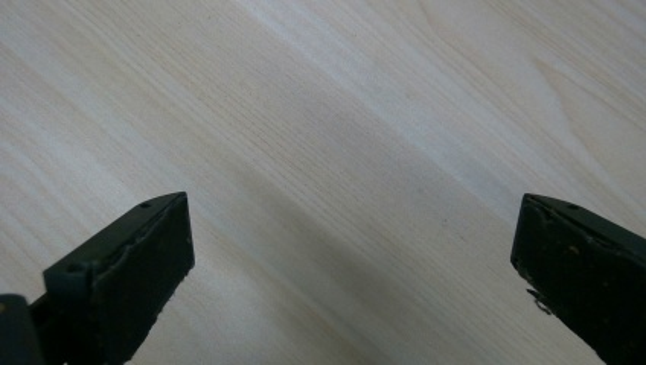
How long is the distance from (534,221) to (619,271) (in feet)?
0.07

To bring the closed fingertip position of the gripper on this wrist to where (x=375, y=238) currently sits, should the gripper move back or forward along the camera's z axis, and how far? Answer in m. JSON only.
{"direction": "forward", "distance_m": 0.029}

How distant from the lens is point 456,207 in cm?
14.4

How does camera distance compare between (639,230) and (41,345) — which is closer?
(41,345)

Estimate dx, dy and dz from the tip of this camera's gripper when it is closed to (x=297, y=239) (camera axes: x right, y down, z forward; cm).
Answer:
(-1.9, 1.8, 2.7)

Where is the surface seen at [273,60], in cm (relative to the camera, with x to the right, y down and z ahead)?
(-2.2, -5.5, 15.0)

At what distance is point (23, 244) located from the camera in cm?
13.6

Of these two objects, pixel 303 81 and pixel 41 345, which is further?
pixel 303 81

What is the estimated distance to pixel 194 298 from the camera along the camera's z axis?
13.5 cm

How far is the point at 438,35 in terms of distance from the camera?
15.4cm

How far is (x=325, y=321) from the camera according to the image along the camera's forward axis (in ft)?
0.45

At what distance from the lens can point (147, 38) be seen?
0.15 meters

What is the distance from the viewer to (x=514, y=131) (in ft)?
0.49

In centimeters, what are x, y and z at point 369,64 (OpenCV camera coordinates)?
(2.1, -5.4, 15.1)

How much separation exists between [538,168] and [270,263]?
12.6cm

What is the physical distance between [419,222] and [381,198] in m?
0.02

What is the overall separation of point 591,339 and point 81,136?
184 mm

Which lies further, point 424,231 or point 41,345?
point 424,231

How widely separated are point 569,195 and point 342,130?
0.346ft

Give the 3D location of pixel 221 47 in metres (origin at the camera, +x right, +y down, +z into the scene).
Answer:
(-0.046, -0.061, 0.150)

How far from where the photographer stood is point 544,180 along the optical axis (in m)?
0.15

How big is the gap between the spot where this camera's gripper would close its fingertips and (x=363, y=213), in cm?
3.2

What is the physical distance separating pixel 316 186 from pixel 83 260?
9.5 centimetres

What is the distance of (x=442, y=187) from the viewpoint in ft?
0.47

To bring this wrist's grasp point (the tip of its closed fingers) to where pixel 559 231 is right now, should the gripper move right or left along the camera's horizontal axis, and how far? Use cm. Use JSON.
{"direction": "right", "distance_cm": 4.4}
